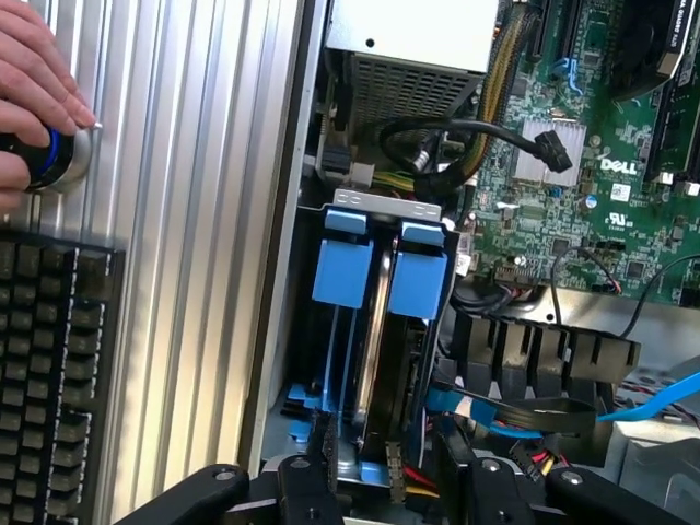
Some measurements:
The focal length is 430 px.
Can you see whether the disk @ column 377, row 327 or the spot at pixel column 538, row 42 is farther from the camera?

the spot at pixel column 538, row 42

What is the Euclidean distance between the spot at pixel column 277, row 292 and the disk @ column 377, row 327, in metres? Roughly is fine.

approximately 0.05m

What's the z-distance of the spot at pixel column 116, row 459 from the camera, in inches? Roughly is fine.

approximately 14in

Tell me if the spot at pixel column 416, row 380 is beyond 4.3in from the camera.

yes

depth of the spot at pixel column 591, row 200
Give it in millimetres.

approximately 303mm

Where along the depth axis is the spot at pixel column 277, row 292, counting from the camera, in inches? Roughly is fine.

approximately 7in

